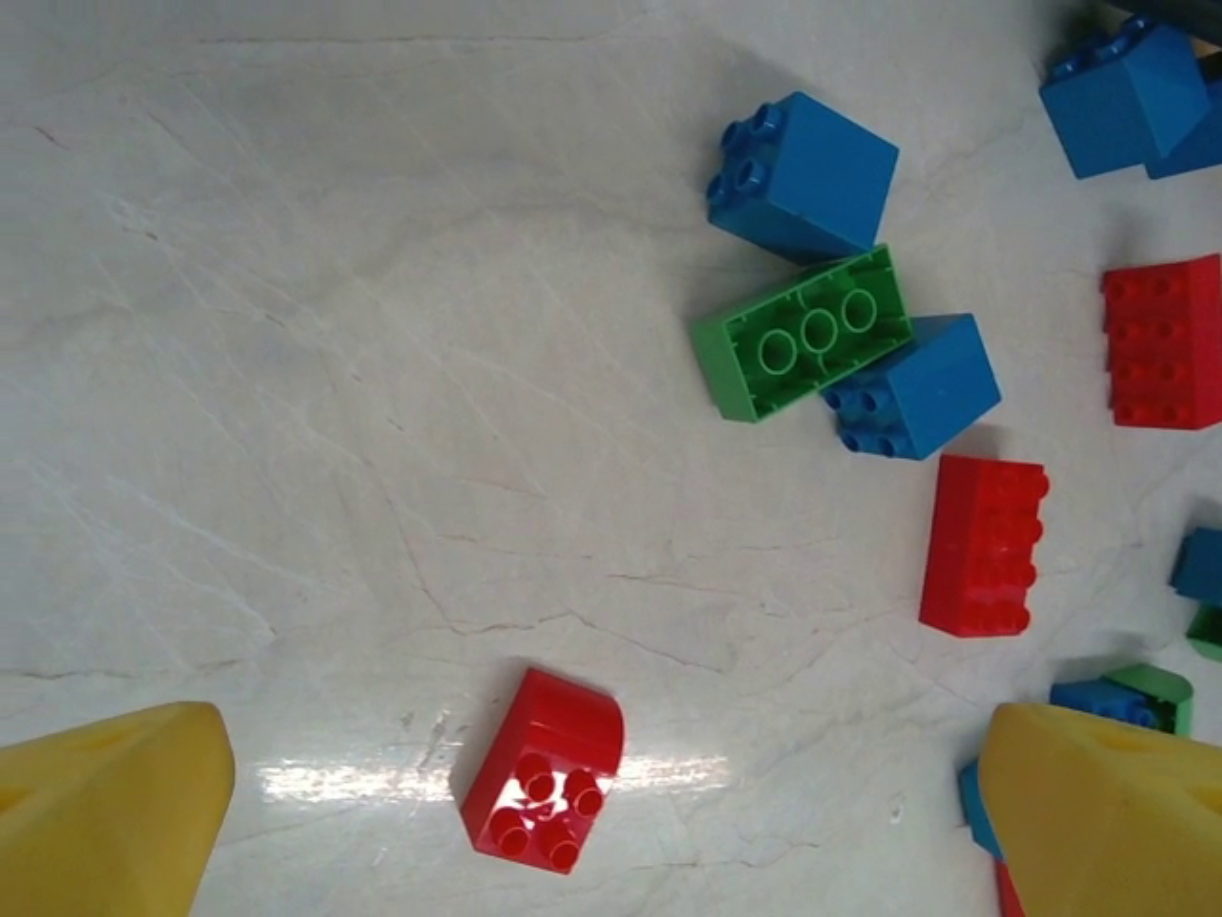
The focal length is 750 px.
### Suppose the red lego at column 531, row 803 and the green brick at column 770, row 352 swapped spots. In the image, which side of the green brick at column 770, row 352 would the red lego at column 531, row 803 then be on: left or right?
Right.

### After rotating the image 180 degrees, does the blue brick at column 799, row 190 appear to the left of the red lego at column 531, row 803?
Yes.

### With y measured upward from the image's bottom edge, is the y of the blue brick at column 799, row 190 greater than the y of the green brick at column 770, row 352?
Yes.

